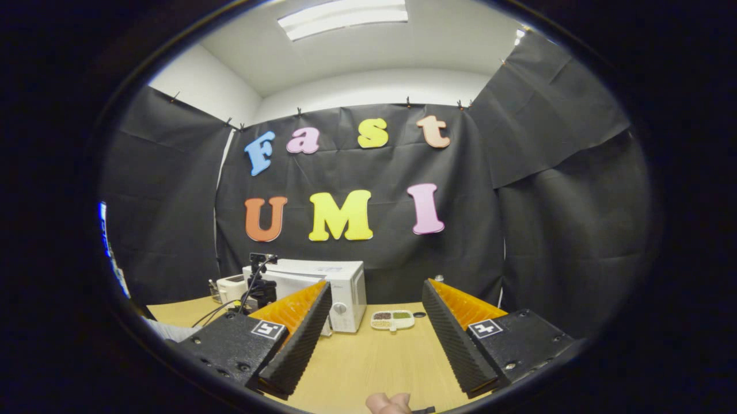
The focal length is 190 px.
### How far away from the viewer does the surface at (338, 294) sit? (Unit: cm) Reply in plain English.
Seen from the camera, the surface at (338, 294) lies at a depth of 50.9 cm.

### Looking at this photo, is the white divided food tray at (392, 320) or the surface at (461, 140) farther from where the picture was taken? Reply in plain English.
Of the pair the white divided food tray at (392, 320) and the surface at (461, 140), the one farther out is the surface at (461, 140).

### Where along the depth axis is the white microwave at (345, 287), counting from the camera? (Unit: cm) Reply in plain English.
From the viewpoint of this photo, the white microwave at (345, 287) is 51.3 cm away.

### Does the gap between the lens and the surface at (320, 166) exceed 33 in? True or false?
true

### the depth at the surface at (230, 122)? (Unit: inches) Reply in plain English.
The z-distance from the camera to the surface at (230, 122) is 42.5 in.

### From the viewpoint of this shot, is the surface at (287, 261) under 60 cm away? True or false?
false

